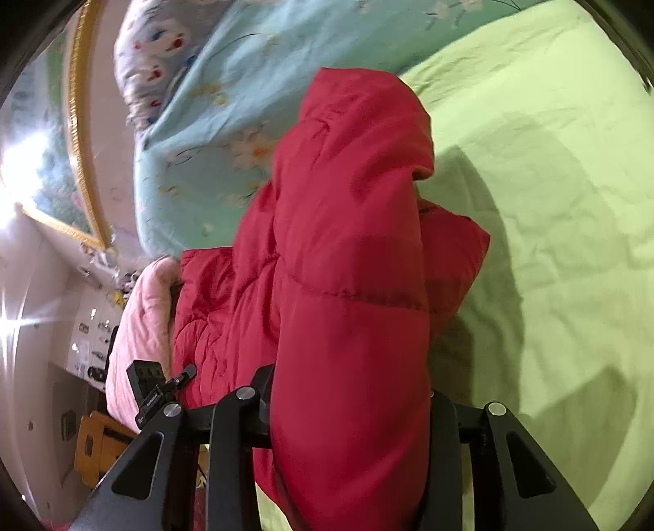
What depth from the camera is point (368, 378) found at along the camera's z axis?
0.07 meters

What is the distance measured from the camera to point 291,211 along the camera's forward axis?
10.5cm

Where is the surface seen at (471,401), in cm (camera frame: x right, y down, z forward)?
(9.3, 8.1, 13.5)

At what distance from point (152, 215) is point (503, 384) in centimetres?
75.1

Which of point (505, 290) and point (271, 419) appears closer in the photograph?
point (271, 419)

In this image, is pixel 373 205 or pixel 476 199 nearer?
pixel 373 205

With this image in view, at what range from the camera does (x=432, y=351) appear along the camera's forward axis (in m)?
0.17

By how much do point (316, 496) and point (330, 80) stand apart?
199mm

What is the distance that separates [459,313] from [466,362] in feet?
0.12

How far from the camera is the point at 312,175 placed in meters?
0.10

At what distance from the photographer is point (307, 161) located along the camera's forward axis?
107 mm

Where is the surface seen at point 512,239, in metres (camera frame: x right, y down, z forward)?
(0.125, -0.028, 0.140)

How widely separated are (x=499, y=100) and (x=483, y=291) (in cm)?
18.0

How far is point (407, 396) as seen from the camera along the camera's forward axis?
0.07m

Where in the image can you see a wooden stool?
[98, 445]

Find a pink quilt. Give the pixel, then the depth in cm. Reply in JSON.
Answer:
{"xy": [139, 326], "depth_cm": 66.0}

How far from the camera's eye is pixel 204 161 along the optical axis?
0.38 metres

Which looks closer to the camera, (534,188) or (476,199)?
(534,188)

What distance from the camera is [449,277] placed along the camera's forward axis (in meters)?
0.11
